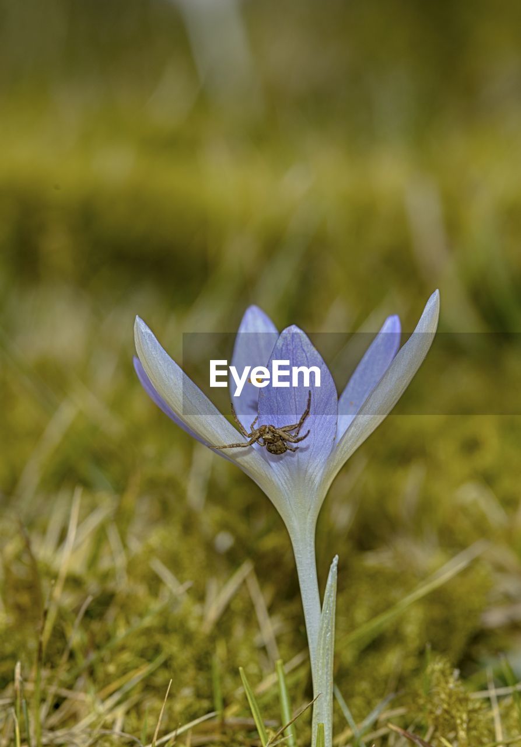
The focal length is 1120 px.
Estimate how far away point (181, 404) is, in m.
0.150
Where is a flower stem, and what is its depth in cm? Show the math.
Position in the image: (308, 594)
Endpoints: (305, 535), (315, 696)
Span in pixels = sqrt((315 - 305)^2 + (696 - 535)^2) = 161 px
Physical span ≈ 2.3 cm
Depth = focal length * physical span / span in pixels = 1120 * 2.3 / 161 = 16.0 cm
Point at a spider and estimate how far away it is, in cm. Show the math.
Position in the image: (272, 434)
Endpoints: (213, 447), (308, 431)
Span in pixels = sqrt((308 - 213)^2 + (447 - 431)^2) = 96 px
Physical span ≈ 1.3 cm
Depth = focal length * physical span / span in pixels = 1120 * 1.3 / 96 = 15.2 cm
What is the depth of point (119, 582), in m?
0.216
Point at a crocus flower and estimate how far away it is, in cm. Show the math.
Position in the image: (287, 406)
Endpoints: (294, 328), (328, 739)
Span in pixels = sqrt((328 - 294)^2 + (739 - 328)^2) = 412 px
Physical span ≈ 5.7 cm
Depth = focal length * physical span / span in pixels = 1120 * 5.7 / 412 = 15.5 cm
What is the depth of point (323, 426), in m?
0.153
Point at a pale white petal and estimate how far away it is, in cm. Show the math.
Position in the image: (386, 389)
Endpoints: (323, 486), (438, 292)
Span in pixels = sqrt((438 - 323)^2 + (486 - 292)^2) = 226 px
Physical span ≈ 3.0 cm
Depth = focal length * physical span / span in pixels = 1120 * 3.0 / 226 = 14.9 cm
